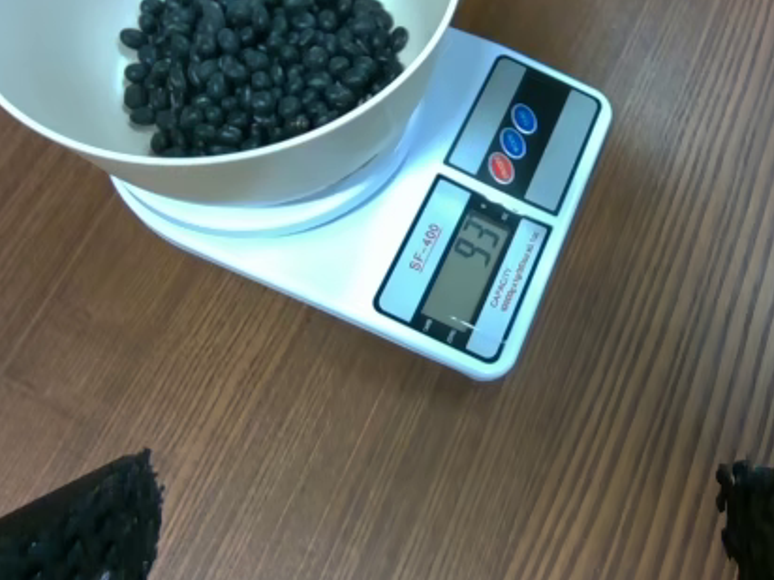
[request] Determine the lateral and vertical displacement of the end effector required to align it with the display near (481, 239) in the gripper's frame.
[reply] Right 0.011 m and down 0.029 m
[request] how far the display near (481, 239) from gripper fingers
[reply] 0.175 m
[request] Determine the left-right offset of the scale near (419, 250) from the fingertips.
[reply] Left 0.015 m
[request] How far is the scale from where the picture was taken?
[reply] 0.257 m
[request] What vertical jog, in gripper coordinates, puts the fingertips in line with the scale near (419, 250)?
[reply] Down 0.031 m
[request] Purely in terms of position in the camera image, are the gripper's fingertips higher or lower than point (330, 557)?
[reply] Higher
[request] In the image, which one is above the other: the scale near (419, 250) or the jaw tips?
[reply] The scale near (419, 250)
